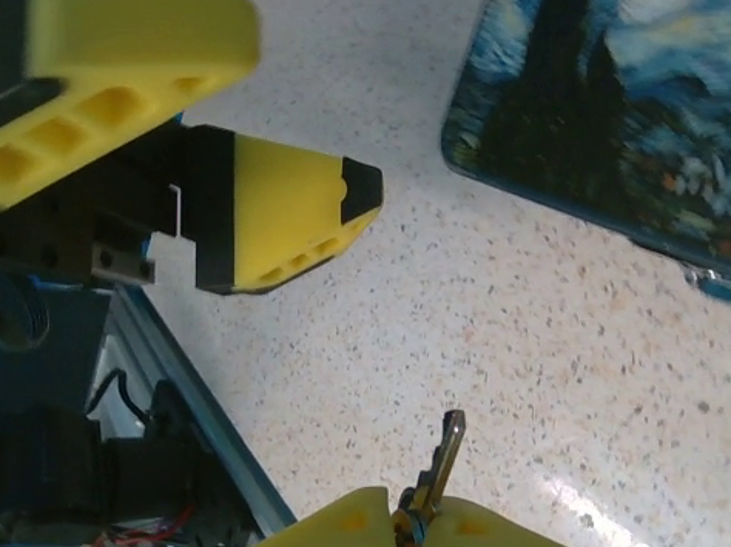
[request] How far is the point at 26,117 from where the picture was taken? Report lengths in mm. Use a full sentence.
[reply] The depth of the point at 26,117 is 106 millimetres.
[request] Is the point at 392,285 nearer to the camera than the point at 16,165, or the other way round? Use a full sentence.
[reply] Out of the point at 16,165 and the point at 392,285, closest to the camera is the point at 16,165.
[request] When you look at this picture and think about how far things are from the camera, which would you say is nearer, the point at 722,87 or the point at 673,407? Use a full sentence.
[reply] Between the point at 673,407 and the point at 722,87, the nearer to the camera turns out to be the point at 722,87.
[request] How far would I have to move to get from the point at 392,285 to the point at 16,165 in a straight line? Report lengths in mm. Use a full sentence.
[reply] The point at 392,285 and the point at 16,165 sit about 222 millimetres from each other.
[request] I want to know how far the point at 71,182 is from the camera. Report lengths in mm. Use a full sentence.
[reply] The distance between the lens and the point at 71,182 is 178 millimetres.
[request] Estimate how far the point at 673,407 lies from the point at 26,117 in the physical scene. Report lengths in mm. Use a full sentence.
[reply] Measured point to point, the point at 26,117 and the point at 673,407 are 200 millimetres apart.
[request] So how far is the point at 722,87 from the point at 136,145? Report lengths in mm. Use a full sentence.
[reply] Measured in 3D, the distance from the point at 722,87 to the point at 136,145 is 171 millimetres.
